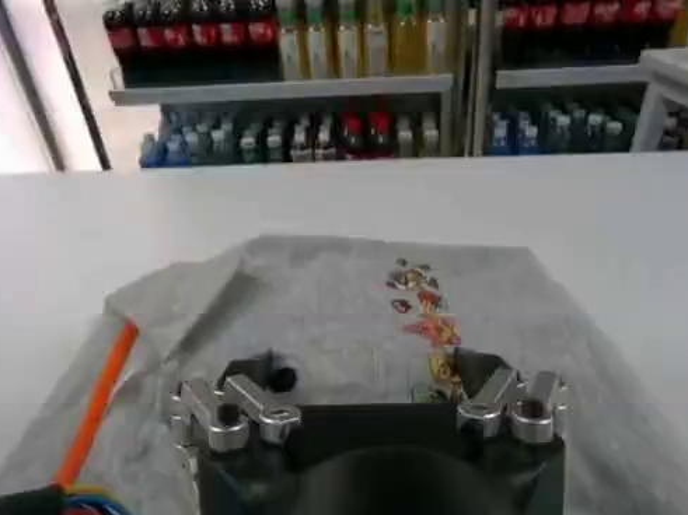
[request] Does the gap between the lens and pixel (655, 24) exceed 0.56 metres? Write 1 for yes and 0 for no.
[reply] 1
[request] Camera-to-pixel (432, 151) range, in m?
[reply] 1.27
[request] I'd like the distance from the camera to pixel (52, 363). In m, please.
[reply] 0.28
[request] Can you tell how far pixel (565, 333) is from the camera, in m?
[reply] 0.27
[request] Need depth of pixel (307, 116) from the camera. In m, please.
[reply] 1.42
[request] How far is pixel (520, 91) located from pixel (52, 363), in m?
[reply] 1.39
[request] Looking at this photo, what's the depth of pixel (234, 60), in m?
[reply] 1.21
